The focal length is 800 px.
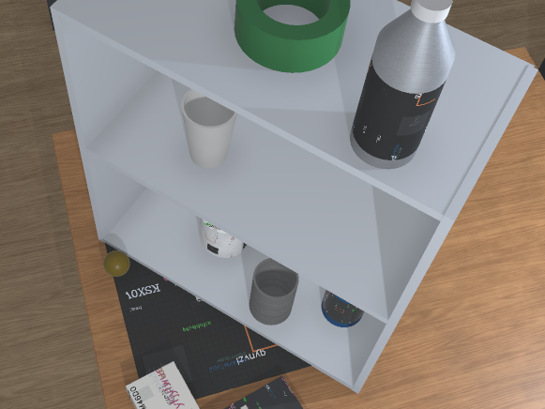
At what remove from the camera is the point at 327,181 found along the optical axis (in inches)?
41.15

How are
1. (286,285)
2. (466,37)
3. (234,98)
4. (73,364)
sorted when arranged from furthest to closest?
(73,364) → (286,285) → (466,37) → (234,98)

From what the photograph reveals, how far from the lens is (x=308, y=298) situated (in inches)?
48.29

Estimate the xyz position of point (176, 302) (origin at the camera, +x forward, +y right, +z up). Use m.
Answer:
(1.215, -0.145, -0.149)

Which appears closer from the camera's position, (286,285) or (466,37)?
(466,37)

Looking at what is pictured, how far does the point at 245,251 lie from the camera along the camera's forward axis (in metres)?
1.259

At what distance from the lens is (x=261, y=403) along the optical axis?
1.128 meters

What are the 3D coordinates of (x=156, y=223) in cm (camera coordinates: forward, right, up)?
(127.2, -18.5, -3.1)

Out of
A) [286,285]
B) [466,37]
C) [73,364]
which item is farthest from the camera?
[73,364]

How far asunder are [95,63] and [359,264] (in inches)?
15.75

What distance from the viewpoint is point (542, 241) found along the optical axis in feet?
4.361

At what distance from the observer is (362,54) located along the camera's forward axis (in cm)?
83.5

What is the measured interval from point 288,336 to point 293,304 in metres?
0.052

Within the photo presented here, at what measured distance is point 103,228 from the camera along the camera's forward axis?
48.28 inches

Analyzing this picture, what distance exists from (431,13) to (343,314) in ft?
2.080

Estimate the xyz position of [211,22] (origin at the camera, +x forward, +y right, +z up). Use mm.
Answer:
(841, -64, 191)

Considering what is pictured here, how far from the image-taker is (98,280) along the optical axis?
4.017 feet

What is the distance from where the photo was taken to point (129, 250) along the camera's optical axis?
1.243 metres

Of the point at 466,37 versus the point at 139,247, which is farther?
the point at 139,247

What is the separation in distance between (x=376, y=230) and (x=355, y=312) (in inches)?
7.71

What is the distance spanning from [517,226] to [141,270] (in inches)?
24.55

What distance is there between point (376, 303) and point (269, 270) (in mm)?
255
